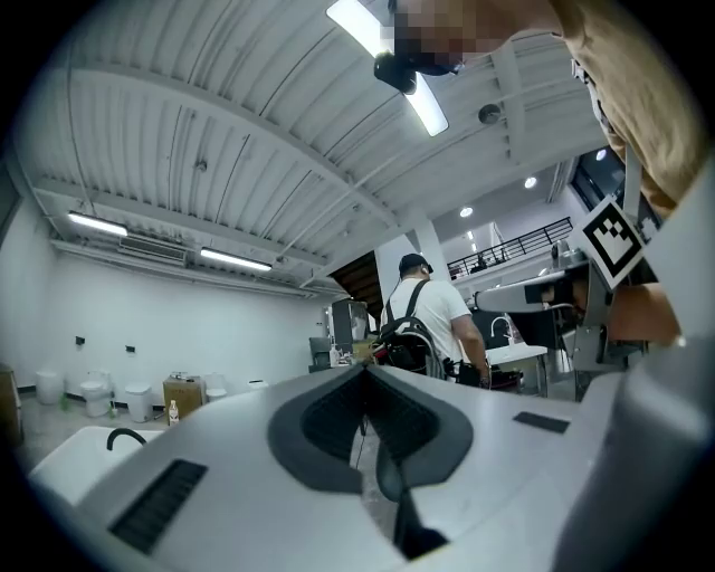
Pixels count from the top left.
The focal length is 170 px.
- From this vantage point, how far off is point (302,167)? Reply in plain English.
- It's roughly 153 cm from the lens.
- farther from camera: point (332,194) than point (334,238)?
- No
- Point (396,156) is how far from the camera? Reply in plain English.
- Somewhere near 133 cm.
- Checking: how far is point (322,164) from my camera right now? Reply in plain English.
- 138 cm or so.
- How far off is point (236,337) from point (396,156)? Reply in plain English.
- ~404 cm
